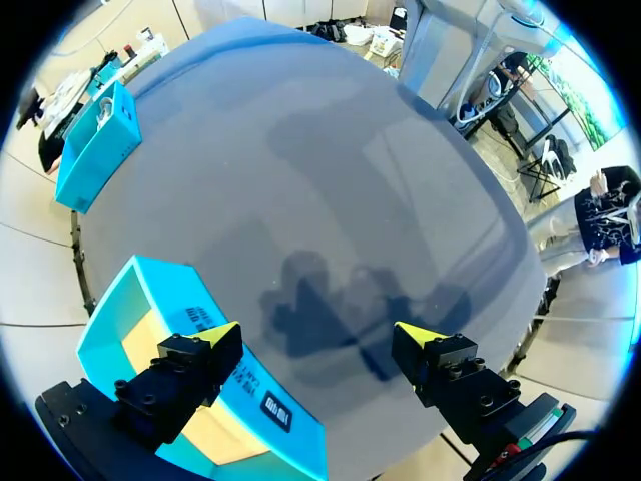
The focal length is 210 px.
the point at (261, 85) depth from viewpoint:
396 millimeters.
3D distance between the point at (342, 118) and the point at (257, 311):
394 millimeters.
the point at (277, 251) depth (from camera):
327 millimeters.
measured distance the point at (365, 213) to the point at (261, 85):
404 millimeters.
